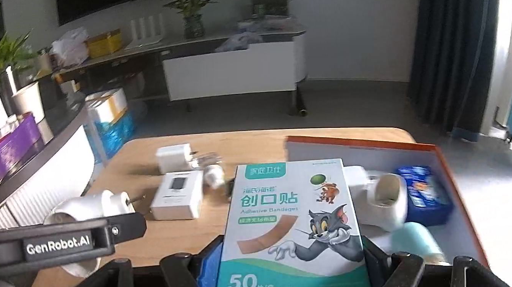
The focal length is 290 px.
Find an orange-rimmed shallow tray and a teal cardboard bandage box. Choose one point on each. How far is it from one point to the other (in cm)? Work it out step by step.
Orange-rimmed shallow tray: pixel (449, 182), depth: about 30.5 cm
Teal cardboard bandage box: pixel (292, 223), depth: about 12.2 cm
Difference in the image plane: about 19.0 cm
Depth difference = 30.5 - 12.2 = 18.3 cm
Distance = sqrt(difference in the image plane^2 + depth difference^2) = sqrt(19.0^2 + 18.3^2) = 26.4 cm
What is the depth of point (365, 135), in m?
0.479
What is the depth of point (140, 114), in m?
1.374
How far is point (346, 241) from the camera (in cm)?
11.3
